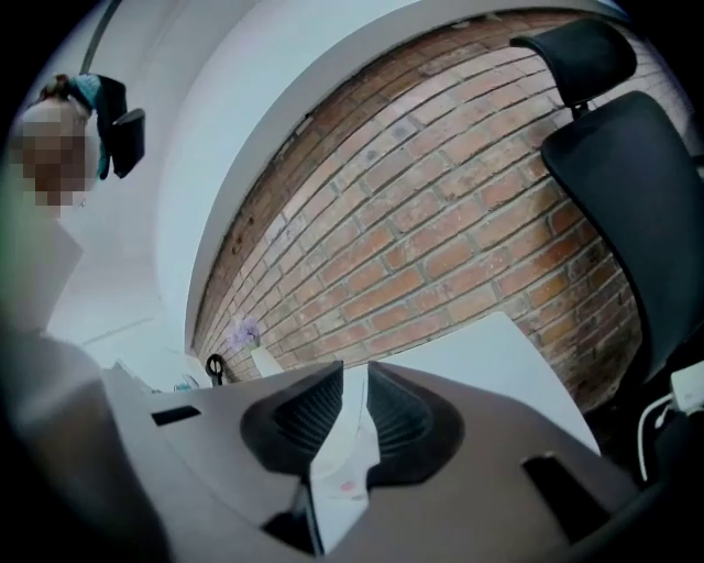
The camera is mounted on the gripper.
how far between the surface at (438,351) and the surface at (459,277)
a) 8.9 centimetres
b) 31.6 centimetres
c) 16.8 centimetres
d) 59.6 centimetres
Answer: c) 16.8 centimetres
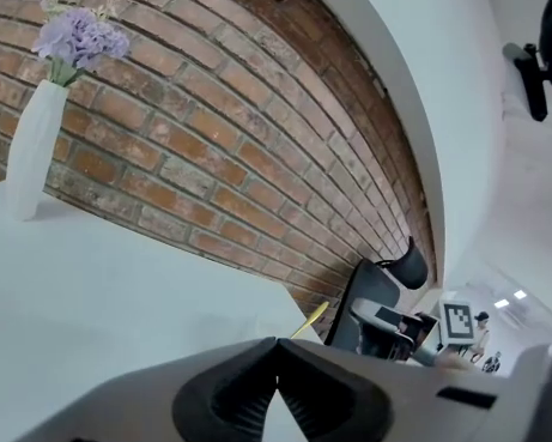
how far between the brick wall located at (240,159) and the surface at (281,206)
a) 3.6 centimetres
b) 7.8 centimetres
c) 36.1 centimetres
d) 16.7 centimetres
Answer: d) 16.7 centimetres
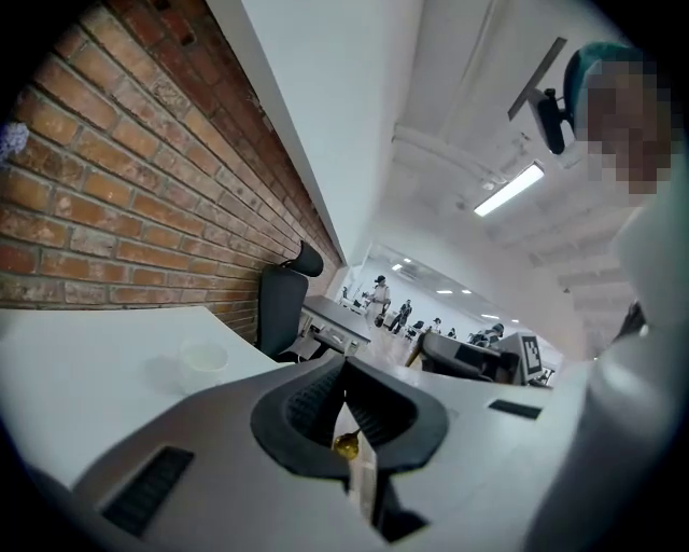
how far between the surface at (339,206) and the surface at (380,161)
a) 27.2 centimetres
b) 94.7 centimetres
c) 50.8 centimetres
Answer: b) 94.7 centimetres
